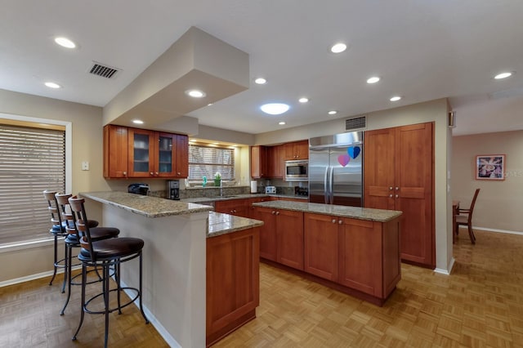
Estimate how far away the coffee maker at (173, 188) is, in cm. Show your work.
Opposite edges: (172, 179), (173, 199)
True size ≈ 37.9 cm
Size in pixels = √((173 - 172)² + (199 - 179)²) = 20 px
Focal length ≈ 230 px
Depth = focal length · true size / size in pixels = 230 · 37.9 / 20 = 435.9 cm
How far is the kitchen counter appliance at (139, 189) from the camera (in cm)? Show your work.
Opposite edges: (127, 187), (149, 189)
True size ≈ 34.3 cm
Size in pixels = √((149 - 127)² + (189 - 187)²) = 22 px
Depth = focal length · true size / size in pixels = 230 · 34.3 / 22 = 358.6 cm
